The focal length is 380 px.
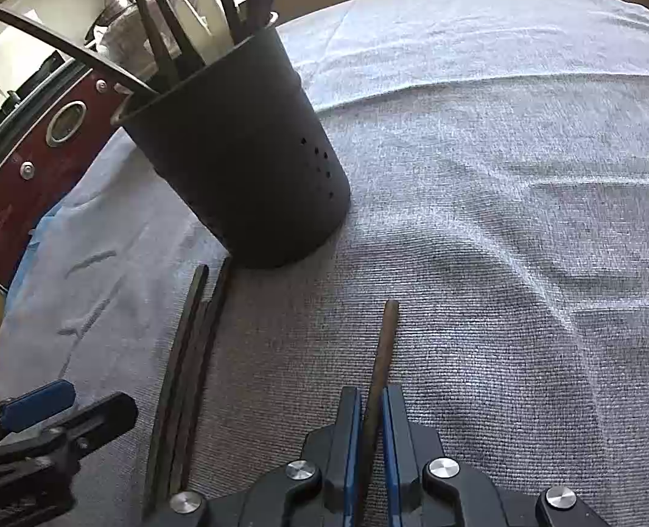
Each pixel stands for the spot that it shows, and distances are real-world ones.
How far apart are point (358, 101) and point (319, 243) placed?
13.5 cm

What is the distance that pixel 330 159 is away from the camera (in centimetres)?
17.0

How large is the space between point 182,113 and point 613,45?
0.329 metres

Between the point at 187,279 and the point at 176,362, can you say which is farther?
the point at 187,279

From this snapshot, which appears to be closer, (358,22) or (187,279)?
(187,279)

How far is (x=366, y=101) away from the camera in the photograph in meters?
0.251

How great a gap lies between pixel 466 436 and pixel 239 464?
0.088 metres

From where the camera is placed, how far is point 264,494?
65mm

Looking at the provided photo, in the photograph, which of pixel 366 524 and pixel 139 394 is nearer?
pixel 366 524

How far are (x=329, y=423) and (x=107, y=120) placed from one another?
72.8 centimetres

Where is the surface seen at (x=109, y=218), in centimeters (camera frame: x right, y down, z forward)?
(-21.2, -4.8, 32.4)

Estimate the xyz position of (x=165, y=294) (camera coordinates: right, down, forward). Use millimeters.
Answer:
(-96, 17, 211)

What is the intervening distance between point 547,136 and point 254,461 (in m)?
0.212

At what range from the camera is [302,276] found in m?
0.174

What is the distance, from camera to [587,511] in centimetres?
4.7

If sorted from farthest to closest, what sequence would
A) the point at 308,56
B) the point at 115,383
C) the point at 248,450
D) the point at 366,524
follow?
the point at 308,56
the point at 115,383
the point at 248,450
the point at 366,524

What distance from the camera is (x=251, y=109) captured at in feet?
0.412

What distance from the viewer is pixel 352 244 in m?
0.173

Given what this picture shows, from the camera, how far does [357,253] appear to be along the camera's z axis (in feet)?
0.555

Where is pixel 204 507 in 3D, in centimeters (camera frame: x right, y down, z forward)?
(-2.6, 4.7, 6.0)

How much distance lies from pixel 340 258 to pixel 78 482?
20.3 centimetres

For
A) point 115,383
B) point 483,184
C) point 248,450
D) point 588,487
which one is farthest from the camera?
point 115,383

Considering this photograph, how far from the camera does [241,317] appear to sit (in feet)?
0.574
